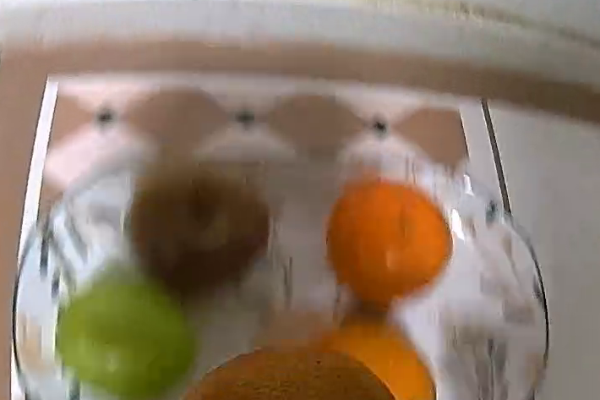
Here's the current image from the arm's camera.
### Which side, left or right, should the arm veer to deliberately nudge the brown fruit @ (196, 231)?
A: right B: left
B

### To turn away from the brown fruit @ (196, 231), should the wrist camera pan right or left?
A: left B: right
B

